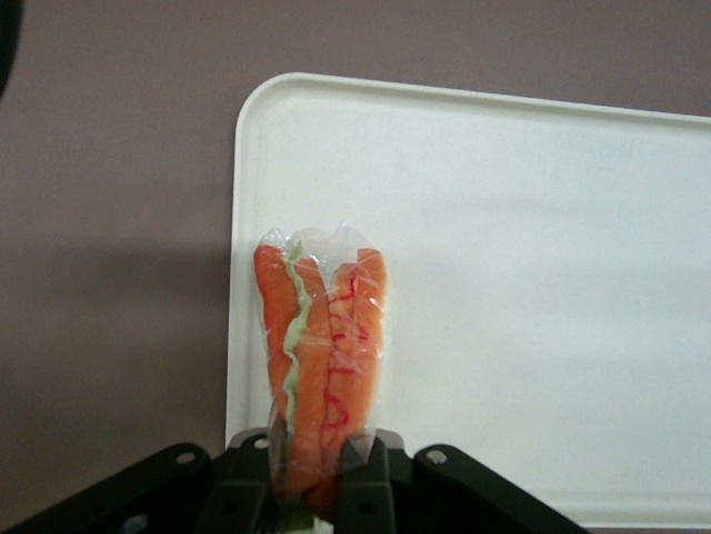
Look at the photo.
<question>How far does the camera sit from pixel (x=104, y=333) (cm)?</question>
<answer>25.3cm.</answer>
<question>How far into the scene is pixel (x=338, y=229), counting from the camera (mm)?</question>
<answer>250mm.</answer>
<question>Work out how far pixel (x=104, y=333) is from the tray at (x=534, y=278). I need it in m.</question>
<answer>0.262m.</answer>
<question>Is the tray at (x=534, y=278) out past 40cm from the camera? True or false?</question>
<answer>False.</answer>
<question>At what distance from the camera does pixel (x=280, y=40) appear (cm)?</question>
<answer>23.7cm.</answer>
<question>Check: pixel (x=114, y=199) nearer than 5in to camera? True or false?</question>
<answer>False.</answer>
